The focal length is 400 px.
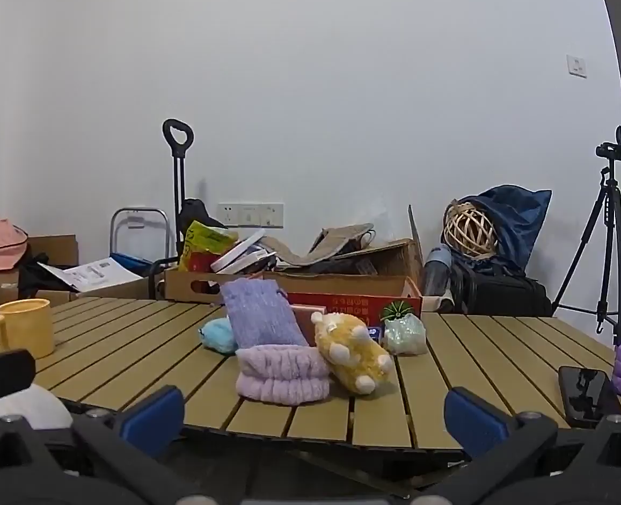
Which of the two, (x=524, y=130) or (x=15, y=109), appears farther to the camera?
(x=15, y=109)

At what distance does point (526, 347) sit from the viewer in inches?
23.12

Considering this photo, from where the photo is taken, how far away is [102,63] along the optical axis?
1.54 metres

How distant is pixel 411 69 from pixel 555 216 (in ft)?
2.53

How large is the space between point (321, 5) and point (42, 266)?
1391 millimetres

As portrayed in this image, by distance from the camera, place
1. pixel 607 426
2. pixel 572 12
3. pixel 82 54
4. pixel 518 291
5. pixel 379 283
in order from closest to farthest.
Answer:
pixel 607 426
pixel 379 283
pixel 518 291
pixel 572 12
pixel 82 54

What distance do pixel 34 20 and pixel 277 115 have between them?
167.6 cm

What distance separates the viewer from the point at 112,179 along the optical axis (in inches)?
62.10

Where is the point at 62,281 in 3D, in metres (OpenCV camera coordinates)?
(-0.738, 0.068, 1.026)

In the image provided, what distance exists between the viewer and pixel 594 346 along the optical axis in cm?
57.7

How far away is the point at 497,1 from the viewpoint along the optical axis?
1.27m

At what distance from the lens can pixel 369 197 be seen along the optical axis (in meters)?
1.42

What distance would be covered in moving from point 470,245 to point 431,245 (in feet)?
0.68

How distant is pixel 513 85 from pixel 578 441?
1.58 meters

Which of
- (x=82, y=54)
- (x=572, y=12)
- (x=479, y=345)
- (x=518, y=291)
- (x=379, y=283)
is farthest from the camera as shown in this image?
(x=82, y=54)

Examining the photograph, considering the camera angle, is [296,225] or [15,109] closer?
[296,225]

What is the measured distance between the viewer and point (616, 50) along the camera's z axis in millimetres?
1214

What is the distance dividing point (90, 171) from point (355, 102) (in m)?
1.18

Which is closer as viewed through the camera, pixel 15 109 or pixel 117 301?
pixel 117 301

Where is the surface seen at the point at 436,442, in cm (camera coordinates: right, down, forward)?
(11.5, 17.0, 32.2)

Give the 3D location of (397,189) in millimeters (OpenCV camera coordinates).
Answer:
(311, -229, 1401)

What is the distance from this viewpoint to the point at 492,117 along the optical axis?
1322 millimetres

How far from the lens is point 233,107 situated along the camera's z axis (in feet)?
4.84
